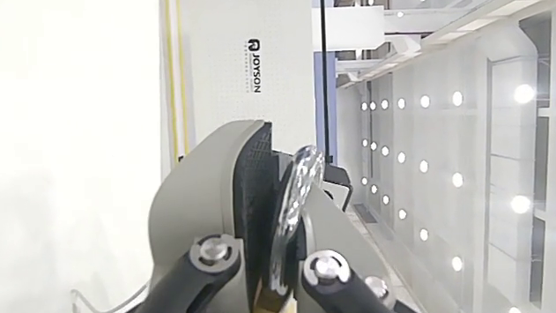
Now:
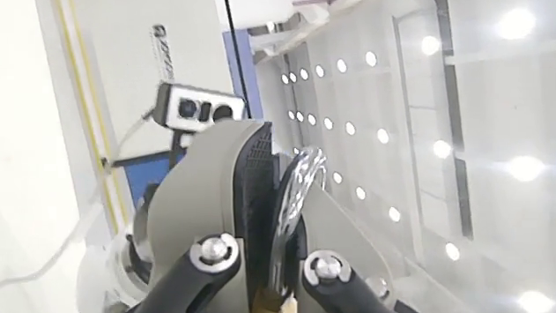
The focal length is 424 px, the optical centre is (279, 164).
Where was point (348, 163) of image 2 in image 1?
[415, 201]
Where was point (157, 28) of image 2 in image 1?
[252, 42]
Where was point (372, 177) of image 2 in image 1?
[439, 220]
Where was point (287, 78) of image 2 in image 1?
[367, 105]
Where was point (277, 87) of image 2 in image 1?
[355, 113]
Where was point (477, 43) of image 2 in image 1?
out of view
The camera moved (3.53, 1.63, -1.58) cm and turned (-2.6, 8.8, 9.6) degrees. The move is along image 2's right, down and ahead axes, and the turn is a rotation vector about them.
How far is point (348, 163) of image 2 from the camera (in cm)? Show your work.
In image 1: (415, 201)
Lens distortion: small
Without the rotation = (415, 201) rotated by (2.6, -8.8, -9.6) degrees = (349, 164)
Shift in x = 349 − 348 = 1 px, too small to triangulate
Estimated depth ≈ 762.2 cm
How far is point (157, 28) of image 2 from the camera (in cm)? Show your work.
In image 1: (252, 42)
Lens distortion: small
Without the rotation = (252, 42) rotated by (2.6, -8.8, -9.6) degrees = (162, 30)
Shift in x = 162 − 157 = 5 px, too small to triangulate
Estimated depth ≈ 283.6 cm
